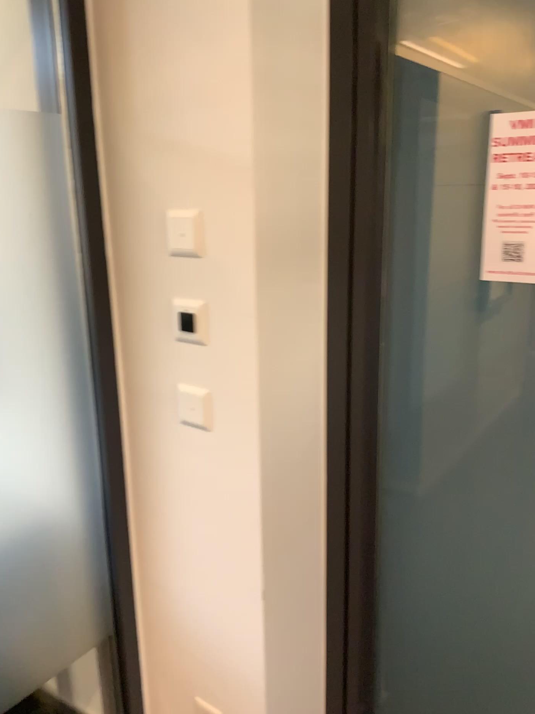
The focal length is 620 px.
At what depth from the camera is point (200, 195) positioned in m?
1.16

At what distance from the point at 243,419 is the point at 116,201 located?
21.7 inches

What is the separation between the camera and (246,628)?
1.38 metres

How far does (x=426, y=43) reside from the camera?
104 inches

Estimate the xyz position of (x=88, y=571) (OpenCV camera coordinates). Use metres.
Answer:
(-0.43, 0.51, 1.48)

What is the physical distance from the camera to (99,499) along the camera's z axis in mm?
1471

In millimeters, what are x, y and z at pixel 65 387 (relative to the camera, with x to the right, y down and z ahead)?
(-449, 68, 1365)

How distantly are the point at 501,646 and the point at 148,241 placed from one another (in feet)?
6.32

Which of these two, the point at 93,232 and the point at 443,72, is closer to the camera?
the point at 93,232

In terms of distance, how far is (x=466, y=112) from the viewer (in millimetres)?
2988

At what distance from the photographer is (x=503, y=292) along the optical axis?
3820 mm

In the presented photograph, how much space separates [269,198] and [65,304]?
523mm

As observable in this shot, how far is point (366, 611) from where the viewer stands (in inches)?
59.2

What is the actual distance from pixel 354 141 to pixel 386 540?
2.14 metres

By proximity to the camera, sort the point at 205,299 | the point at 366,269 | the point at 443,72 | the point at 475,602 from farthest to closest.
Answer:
the point at 443,72
the point at 475,602
the point at 366,269
the point at 205,299

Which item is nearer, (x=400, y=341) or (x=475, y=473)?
(x=400, y=341)

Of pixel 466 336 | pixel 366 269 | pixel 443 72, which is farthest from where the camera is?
pixel 466 336

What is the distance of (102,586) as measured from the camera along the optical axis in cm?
154

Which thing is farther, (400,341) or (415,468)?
(415,468)

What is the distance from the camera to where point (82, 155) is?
4.19 feet

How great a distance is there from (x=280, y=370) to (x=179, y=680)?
90cm

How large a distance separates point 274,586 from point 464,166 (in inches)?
93.8

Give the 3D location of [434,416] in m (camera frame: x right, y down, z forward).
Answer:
(0.90, 0.32, 3.30)
